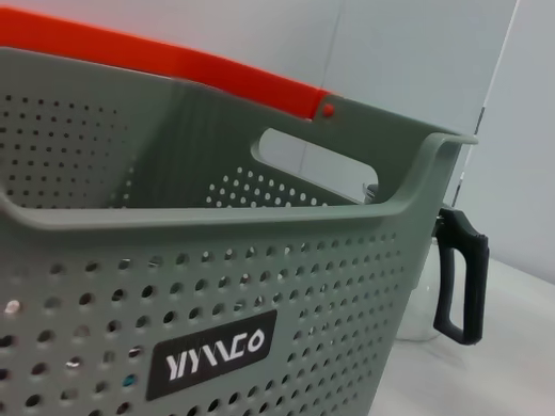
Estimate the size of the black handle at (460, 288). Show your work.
Real size ≈ 10.9 cm
Edge pixels: (459, 342), (462, 212)
Size in the image = √((462 − 459)² + (342 − 212)²) = 130 px
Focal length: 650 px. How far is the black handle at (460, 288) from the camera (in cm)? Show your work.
Distance = focal length × real size ÷ size in the image = 650 × 10.9 ÷ 130 = 54.5 cm
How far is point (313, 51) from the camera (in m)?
0.612
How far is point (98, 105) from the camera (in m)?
0.445
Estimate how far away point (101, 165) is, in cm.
46.0
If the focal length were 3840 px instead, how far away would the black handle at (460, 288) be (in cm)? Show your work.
Distance = focal length × real size ÷ size in the image = 3840 × 10.9 ÷ 130 = 322.0 cm
